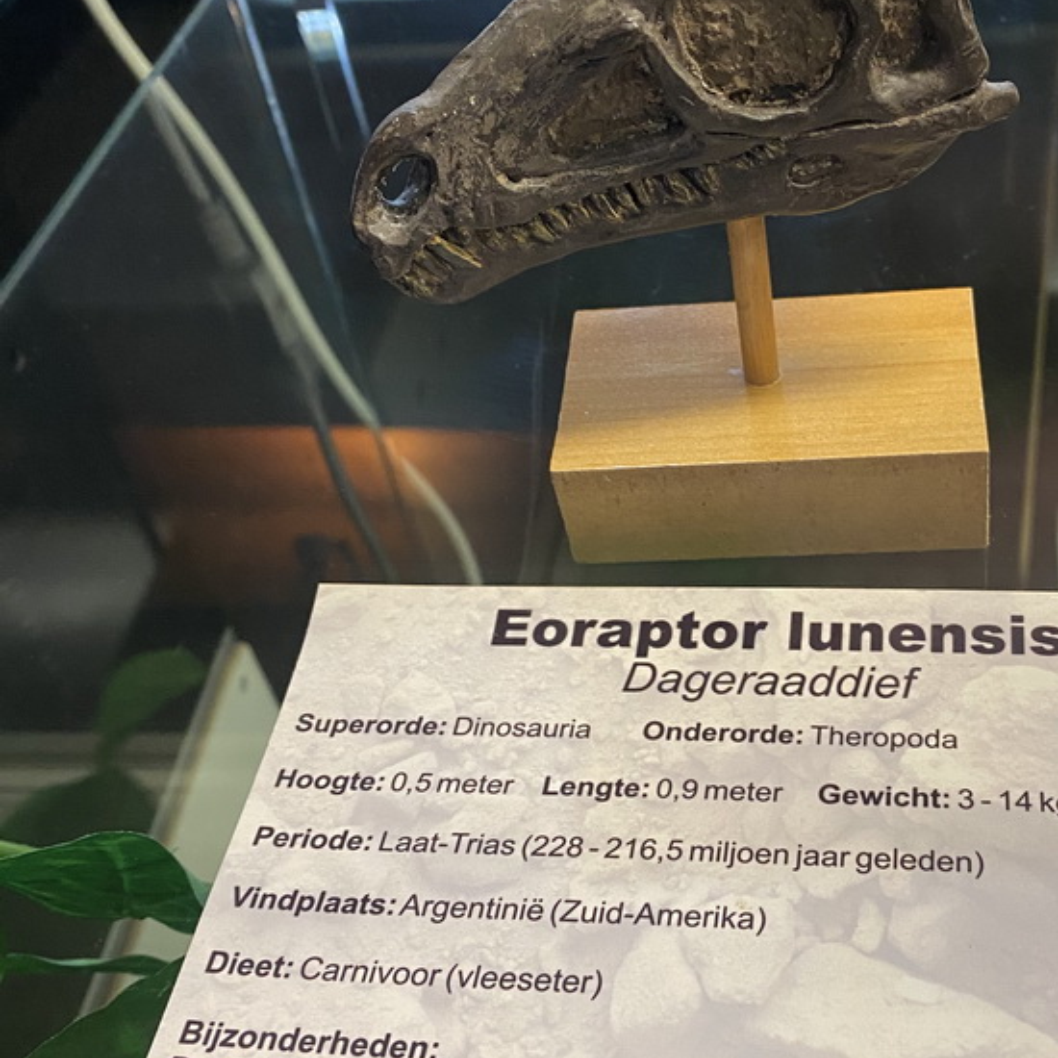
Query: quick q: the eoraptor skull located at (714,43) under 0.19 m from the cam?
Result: no
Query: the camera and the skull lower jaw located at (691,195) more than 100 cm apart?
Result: no
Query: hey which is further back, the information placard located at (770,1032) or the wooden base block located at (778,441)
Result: I think the wooden base block.
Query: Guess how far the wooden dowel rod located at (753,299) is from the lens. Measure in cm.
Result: Depth: 50.9 cm.
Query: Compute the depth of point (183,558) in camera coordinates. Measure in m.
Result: Around 0.540 m.
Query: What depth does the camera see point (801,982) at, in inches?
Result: I'd say 16.6 in.
